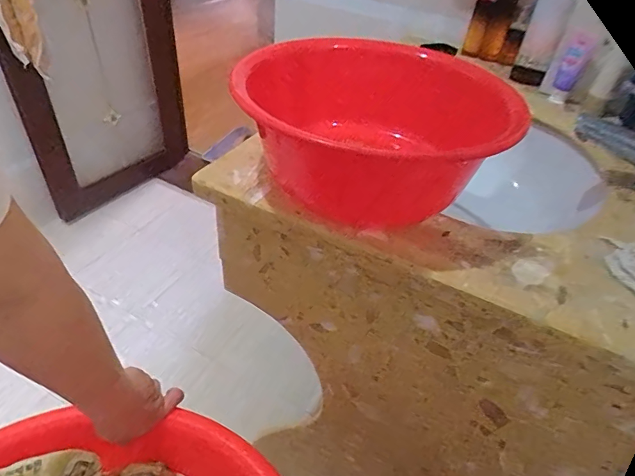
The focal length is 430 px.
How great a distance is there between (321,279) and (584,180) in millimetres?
490

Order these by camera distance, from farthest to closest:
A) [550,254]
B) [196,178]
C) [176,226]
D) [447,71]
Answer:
[176,226]
[447,71]
[196,178]
[550,254]

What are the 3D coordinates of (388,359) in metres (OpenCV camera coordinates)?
(0.096, 0.165, 0.589)

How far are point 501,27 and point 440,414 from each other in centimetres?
84.7

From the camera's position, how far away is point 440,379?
56.1cm

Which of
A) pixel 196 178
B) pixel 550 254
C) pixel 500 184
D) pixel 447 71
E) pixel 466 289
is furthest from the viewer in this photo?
pixel 500 184

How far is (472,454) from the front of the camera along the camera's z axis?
0.613m

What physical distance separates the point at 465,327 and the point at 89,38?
5.308 ft

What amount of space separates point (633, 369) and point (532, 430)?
0.603 feet

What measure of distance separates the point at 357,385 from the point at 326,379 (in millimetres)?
55

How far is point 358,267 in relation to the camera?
0.497 meters

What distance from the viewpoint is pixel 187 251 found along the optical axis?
5.329 feet

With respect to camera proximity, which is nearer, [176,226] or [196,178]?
[196,178]

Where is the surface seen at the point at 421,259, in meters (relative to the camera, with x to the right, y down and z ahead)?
(0.108, 0.022, 0.450)

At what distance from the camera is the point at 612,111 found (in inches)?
33.26

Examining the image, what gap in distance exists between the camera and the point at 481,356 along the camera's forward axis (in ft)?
1.634

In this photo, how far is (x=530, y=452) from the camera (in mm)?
554

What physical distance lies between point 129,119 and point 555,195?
1.560 metres

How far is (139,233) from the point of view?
1634mm

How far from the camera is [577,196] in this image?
75.2cm

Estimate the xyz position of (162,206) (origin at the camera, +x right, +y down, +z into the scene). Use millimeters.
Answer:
(-619, -124, 1734)

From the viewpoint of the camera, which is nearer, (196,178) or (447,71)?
(196,178)

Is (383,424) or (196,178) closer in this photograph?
(196,178)
